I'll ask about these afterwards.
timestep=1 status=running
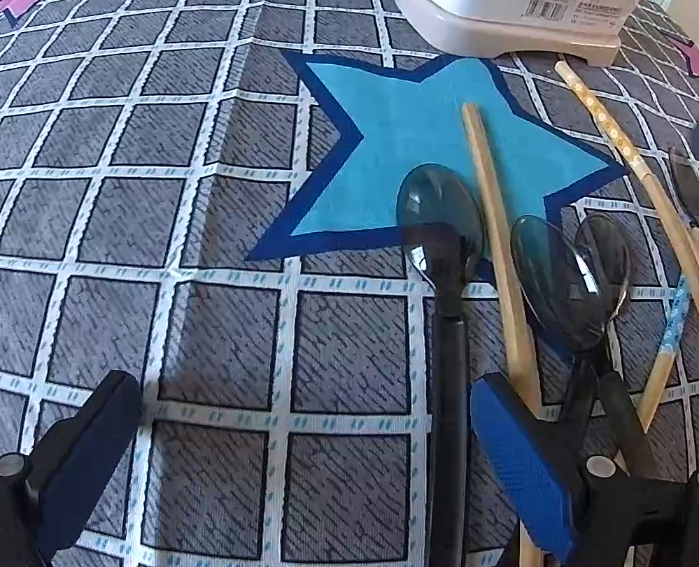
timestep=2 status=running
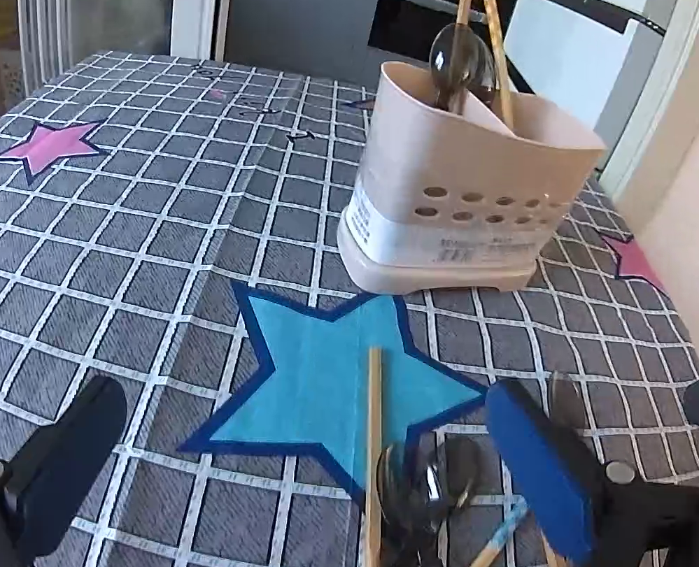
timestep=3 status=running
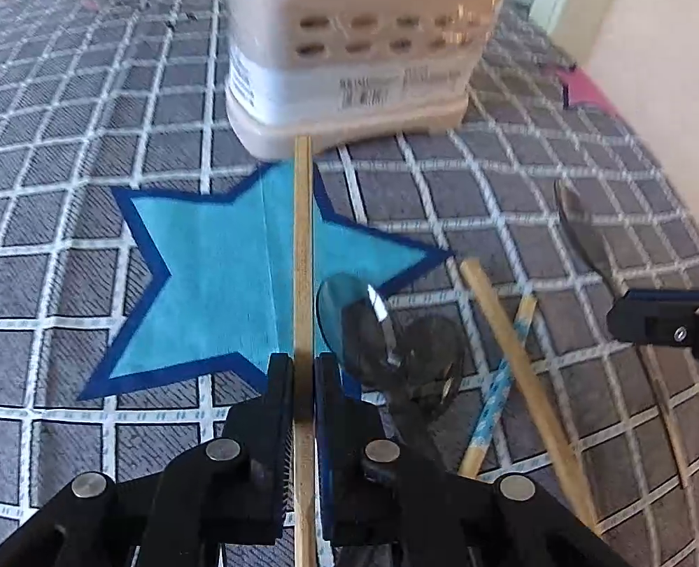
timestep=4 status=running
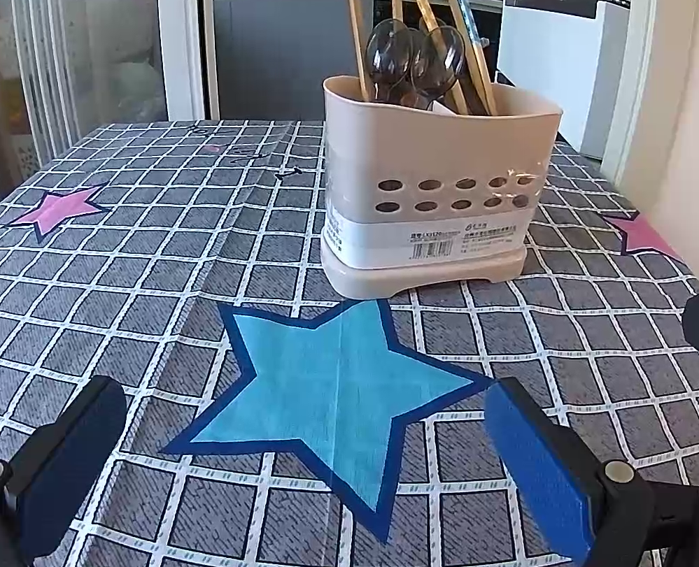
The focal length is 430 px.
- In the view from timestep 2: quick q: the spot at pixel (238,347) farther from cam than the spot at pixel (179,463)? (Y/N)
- Y
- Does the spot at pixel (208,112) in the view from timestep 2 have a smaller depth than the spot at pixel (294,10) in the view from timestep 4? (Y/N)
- Y
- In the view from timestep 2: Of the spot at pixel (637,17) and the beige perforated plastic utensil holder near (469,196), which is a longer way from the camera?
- the spot at pixel (637,17)
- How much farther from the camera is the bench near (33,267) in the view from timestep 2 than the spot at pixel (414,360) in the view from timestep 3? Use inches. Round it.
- 2 in
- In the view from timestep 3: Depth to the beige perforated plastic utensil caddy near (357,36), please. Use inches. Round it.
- 7 in
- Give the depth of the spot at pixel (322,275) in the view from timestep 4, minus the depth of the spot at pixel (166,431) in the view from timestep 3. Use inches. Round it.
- 6 in
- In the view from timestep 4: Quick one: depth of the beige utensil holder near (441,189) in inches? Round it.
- 10 in
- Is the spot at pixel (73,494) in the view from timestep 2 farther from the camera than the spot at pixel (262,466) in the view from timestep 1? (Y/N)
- N
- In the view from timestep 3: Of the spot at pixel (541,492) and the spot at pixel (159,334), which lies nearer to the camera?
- the spot at pixel (541,492)
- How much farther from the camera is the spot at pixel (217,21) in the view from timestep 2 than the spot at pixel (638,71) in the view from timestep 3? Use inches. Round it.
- 4 in
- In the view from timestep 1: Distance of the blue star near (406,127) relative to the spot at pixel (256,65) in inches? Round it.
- 3 in
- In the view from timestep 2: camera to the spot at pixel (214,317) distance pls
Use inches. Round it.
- 10 in
